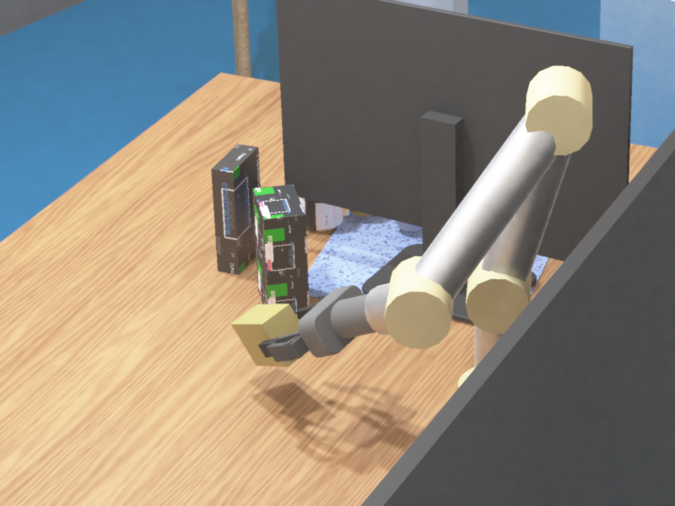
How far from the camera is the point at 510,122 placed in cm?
315.1

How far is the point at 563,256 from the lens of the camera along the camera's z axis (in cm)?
320.1

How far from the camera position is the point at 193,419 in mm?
3039

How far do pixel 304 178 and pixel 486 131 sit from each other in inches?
13.28

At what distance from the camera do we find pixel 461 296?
10.786 feet

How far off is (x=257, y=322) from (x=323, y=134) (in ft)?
1.415

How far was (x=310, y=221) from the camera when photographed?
11.460 feet

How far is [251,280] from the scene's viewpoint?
11.076 feet

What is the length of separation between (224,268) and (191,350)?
23.0 centimetres

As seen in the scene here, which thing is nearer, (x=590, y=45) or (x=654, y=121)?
(x=590, y=45)

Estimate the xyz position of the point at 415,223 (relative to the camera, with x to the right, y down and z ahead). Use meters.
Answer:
(0.114, -0.042, 3.314)

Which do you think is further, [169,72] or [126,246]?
[169,72]

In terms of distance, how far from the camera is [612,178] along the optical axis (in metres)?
3.102

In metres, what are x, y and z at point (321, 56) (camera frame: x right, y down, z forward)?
(-0.024, -0.284, 3.273)

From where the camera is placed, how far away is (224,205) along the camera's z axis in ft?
10.970

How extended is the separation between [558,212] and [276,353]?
48.5 cm

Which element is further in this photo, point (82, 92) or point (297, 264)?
point (82, 92)
